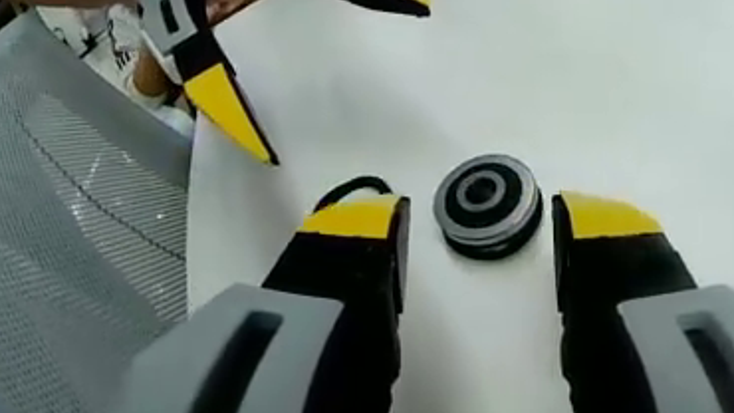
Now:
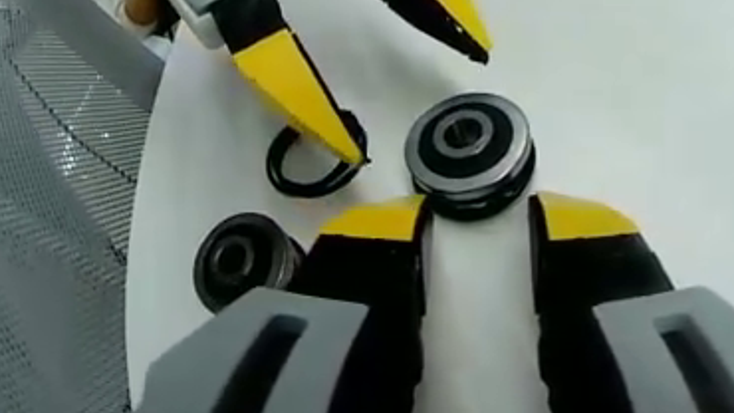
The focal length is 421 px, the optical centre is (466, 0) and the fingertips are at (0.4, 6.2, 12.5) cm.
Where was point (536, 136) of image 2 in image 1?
[542, 184]
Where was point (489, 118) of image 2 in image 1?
[501, 176]
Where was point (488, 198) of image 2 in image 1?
[507, 241]
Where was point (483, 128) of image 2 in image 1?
[497, 184]
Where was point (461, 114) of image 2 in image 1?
[478, 174]
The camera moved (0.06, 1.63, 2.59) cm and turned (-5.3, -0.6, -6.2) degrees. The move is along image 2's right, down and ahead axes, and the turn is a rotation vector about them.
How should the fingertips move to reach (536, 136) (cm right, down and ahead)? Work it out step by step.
In image 1: (542, 184)
Lens distortion: too large to triangulate
Depth by eye: about 14.6 cm
Right of the camera: about 2.5 cm
Down from the camera: about 4.9 cm
Offset = (right, down, depth) - fingertips = (2.5, 4.9, 14.6) - (0.4, 6.2, 12.5) = (2.1, -1.3, 2.1) cm
Between the fingers? no
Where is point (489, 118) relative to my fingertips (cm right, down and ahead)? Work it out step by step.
In image 1: (501, 176)
Lens distortion: too large to triangulate
Depth by eye: about 13.5 cm
Right of the camera = (x - centre x) * depth / focal length = (489 - 466) * 13.5 / 421 = 0.7 cm
Down from the camera = (y - centre y) * depth / focal length = (118 - 0) * 13.5 / 421 = 3.8 cm
Offset = (right, down, depth) - fingertips = (0.7, 3.8, 13.5) - (0.4, 6.2, 12.5) = (0.3, -2.4, 1.0) cm
Between the fingers? no
